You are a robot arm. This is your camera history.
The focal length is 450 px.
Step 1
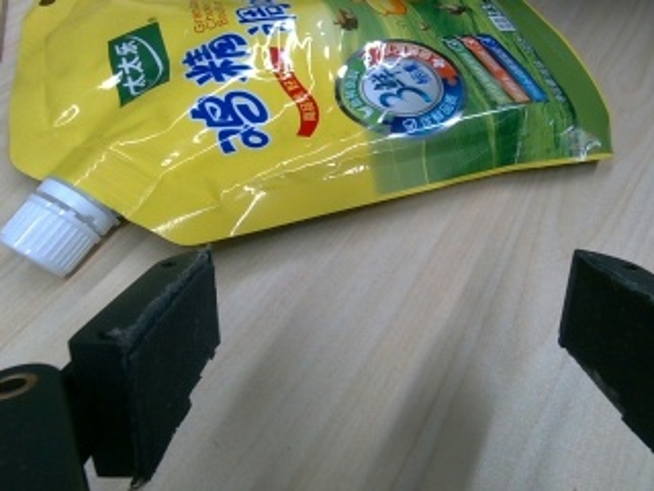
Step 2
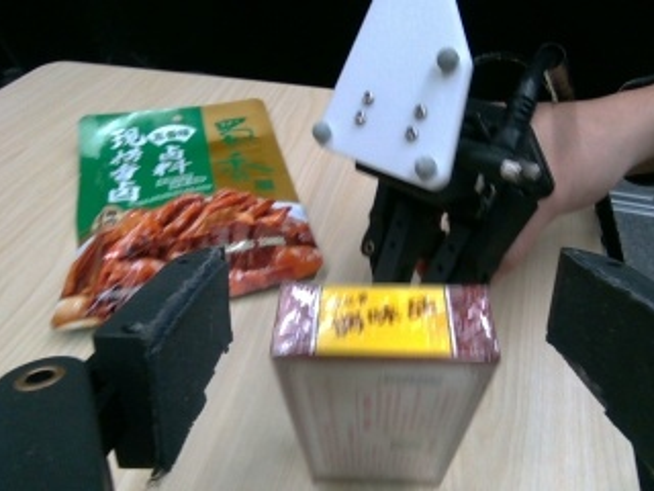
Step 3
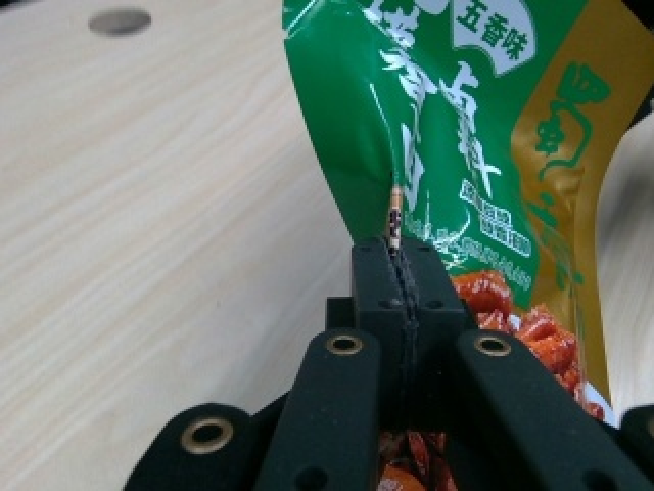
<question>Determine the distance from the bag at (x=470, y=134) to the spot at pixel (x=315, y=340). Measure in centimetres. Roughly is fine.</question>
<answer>10 centimetres</answer>
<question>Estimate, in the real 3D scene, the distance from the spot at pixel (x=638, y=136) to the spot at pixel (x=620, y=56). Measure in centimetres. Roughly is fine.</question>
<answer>19 centimetres</answer>
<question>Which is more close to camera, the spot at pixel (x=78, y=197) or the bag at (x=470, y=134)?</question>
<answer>the bag at (x=470, y=134)</answer>
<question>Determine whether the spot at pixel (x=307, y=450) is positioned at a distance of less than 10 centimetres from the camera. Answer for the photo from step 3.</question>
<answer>yes</answer>
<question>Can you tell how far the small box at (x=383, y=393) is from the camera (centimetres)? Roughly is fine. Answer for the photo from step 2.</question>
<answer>14 centimetres</answer>
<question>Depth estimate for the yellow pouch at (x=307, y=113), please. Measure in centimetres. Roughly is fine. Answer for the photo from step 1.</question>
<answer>14 centimetres</answer>
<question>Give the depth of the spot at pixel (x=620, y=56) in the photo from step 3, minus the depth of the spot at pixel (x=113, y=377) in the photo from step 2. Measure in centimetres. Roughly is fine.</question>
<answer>9 centimetres</answer>
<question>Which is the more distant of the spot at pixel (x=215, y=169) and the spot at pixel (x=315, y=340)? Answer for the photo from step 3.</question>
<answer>the spot at pixel (x=215, y=169)</answer>
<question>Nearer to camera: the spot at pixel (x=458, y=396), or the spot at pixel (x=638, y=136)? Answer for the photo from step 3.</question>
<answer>the spot at pixel (x=458, y=396)</answer>
